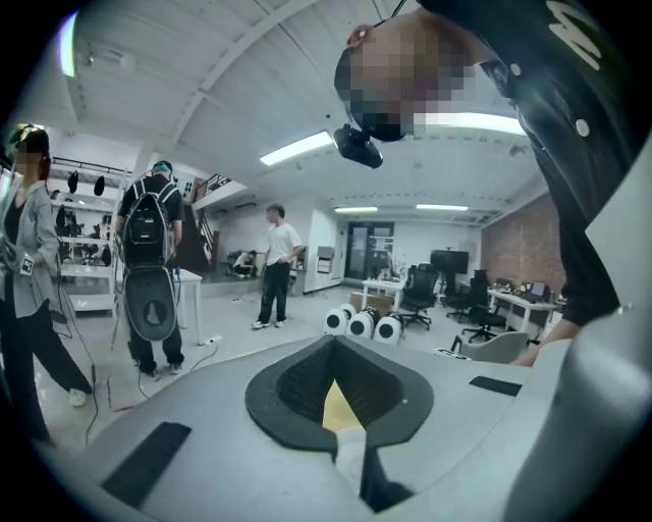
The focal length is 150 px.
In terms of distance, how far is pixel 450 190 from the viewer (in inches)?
109.84

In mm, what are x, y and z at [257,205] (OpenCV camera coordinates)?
(-2435, -1799, 4665)

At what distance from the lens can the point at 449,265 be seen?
4.094 meters

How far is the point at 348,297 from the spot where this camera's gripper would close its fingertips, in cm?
430.2

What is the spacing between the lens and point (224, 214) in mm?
5369

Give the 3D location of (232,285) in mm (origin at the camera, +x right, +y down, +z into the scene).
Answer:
(-2227, 598, 3135)

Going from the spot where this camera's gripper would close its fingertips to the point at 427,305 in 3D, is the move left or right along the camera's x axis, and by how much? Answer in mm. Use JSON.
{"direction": "right", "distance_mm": 1627}

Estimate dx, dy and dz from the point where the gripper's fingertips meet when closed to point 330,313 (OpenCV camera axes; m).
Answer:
(-0.012, 0.648, 1.834)

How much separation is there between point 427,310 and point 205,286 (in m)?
5.003

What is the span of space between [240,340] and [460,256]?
5708mm

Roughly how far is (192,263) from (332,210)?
4713 millimetres

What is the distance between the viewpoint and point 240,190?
11.986 ft

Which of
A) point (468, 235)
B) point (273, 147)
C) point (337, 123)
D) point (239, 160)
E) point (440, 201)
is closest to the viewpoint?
point (337, 123)

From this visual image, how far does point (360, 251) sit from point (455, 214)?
3.384m

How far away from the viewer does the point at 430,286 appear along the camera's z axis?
263.0cm

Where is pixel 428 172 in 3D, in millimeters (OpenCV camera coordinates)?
(1854, -1657, 2421)

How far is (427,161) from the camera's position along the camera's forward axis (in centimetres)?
210.7

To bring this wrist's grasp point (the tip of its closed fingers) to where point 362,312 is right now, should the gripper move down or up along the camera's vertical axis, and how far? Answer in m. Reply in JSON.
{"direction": "down", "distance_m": 0.640}

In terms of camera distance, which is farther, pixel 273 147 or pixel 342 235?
pixel 342 235

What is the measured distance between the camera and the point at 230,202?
4.691 metres

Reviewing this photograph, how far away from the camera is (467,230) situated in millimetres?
4014

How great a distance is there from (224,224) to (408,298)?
659.1 cm

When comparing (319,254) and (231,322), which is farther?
(319,254)

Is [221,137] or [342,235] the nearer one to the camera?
[221,137]

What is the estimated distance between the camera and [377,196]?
3.908 m

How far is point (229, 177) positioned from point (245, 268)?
2.357 metres

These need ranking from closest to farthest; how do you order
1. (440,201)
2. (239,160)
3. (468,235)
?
(239,160), (440,201), (468,235)
